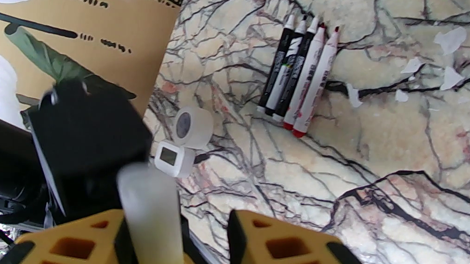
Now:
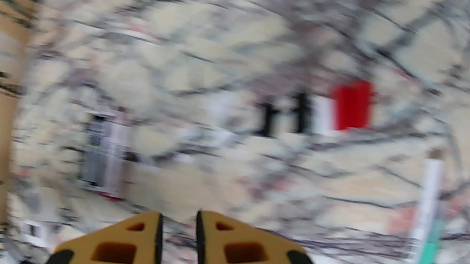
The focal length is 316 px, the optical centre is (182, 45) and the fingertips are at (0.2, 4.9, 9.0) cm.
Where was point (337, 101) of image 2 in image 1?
out of view
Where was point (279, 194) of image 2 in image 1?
out of view
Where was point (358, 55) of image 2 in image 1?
out of view
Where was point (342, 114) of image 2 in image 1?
out of view
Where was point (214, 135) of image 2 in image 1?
[440, 75]
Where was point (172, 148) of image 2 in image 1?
[385, 81]
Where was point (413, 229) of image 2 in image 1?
out of view
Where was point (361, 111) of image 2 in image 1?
out of view
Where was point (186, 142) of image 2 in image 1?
[405, 78]
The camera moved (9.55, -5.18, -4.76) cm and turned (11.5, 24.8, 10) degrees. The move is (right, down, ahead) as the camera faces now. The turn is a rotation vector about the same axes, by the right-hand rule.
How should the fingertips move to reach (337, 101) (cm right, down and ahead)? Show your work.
Match in image 1: out of view, so can't triangulate
Depth ≈ 23.3 cm
Right of the camera ≈ 12.8 cm
Down from the camera ≈ 4.6 cm
Offset = (right, down, depth) − fingertips = (12.8, 4.6, 23.3) − (0.2, 4.9, 9.0) = (12.6, -0.3, 14.3) cm
Would the fingertips close on that exact spot? no
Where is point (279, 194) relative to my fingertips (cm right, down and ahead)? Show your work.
Match in image 1: out of view, so can't triangulate
Depth ≈ 24.9 cm
Right of the camera ≈ 8.8 cm
Down from the camera ≈ 13.5 cm
Offset = (right, down, depth) − fingertips = (8.8, 13.5, 24.9) − (0.2, 4.9, 9.0) = (8.6, 8.6, 15.9) cm
Would the fingertips close on that exact spot? no
